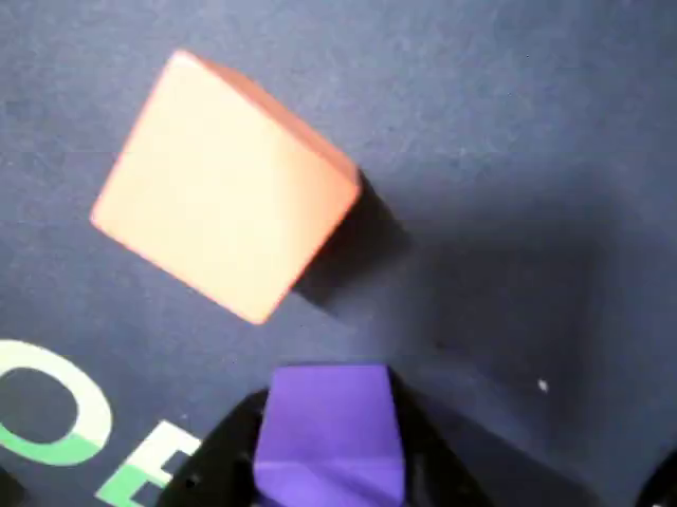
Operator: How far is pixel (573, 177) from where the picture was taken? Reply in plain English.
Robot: Pixel (573, 177) appears at a camera distance of 64 mm.
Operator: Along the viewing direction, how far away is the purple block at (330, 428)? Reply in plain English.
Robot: From the lens, the purple block at (330, 428) is about 69 mm away.
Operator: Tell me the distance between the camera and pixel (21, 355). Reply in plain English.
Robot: The image puts pixel (21, 355) at a depth of 82 mm.
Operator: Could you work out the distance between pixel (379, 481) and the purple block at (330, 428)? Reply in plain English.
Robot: Measured in 3D, the distance from pixel (379, 481) to the purple block at (330, 428) is 12 mm.
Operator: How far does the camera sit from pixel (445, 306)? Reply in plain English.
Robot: Pixel (445, 306) appears at a camera distance of 76 mm.
